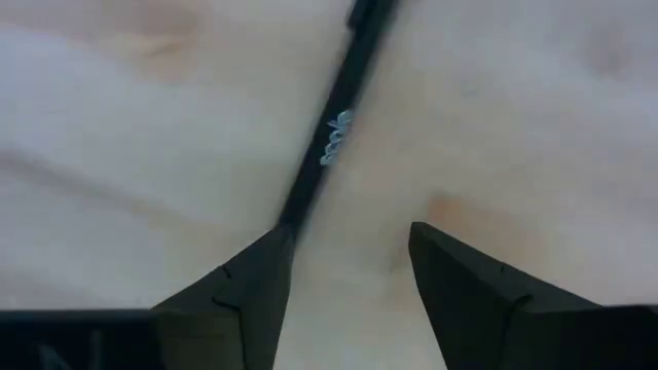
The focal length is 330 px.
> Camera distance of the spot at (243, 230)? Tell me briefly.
The spot at (243, 230) is at a depth of 12.4 cm.
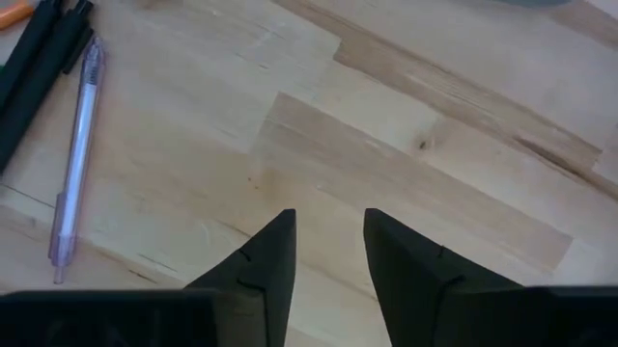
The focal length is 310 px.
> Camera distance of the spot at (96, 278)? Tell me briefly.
The spot at (96, 278) is at a depth of 19.8 cm.
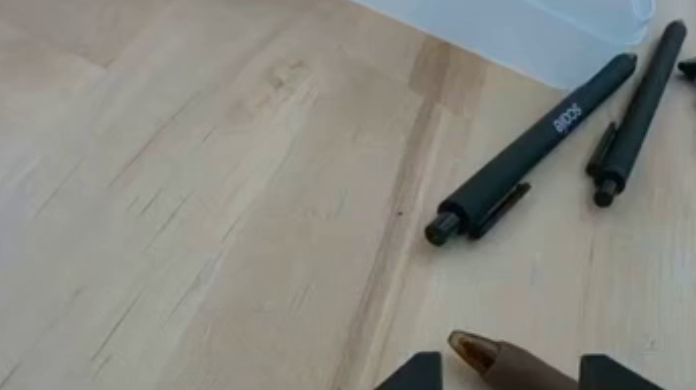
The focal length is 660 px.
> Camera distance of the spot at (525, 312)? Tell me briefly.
The spot at (525, 312) is at a depth of 15.9 cm.
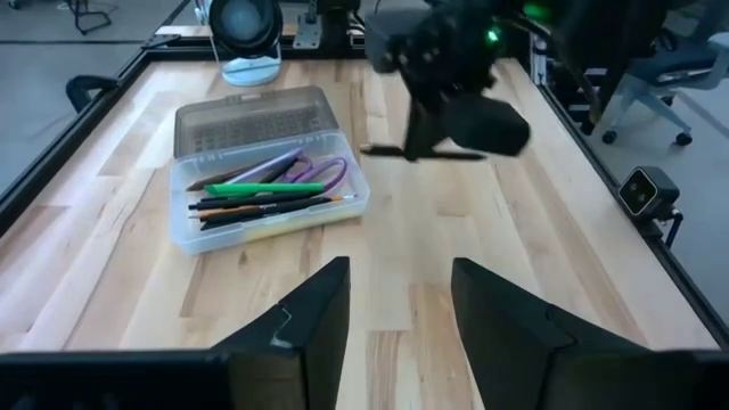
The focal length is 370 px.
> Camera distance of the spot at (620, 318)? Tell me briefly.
The spot at (620, 318) is at a depth of 32.2 cm.
